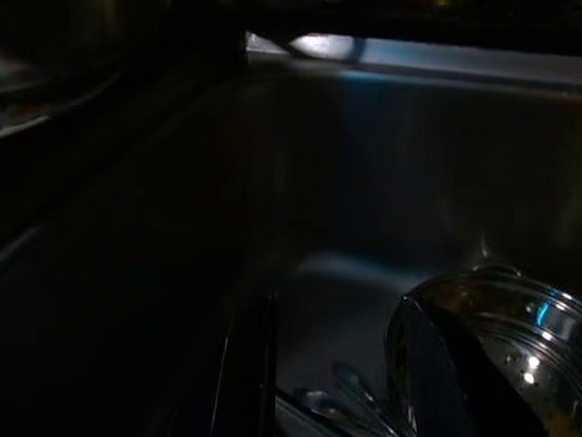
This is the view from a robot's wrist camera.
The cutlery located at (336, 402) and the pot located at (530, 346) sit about 15 cm from each other.
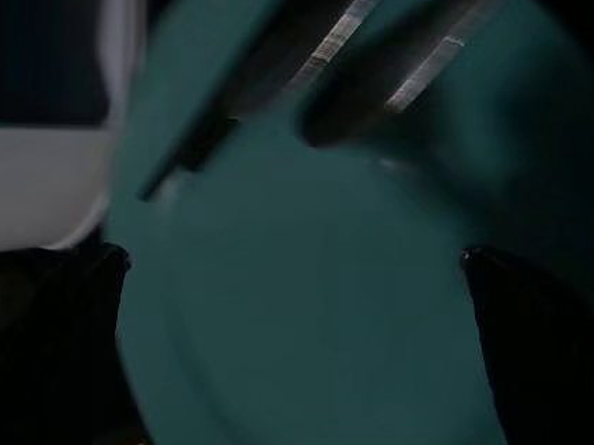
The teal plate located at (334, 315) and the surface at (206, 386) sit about 8 cm from each other.
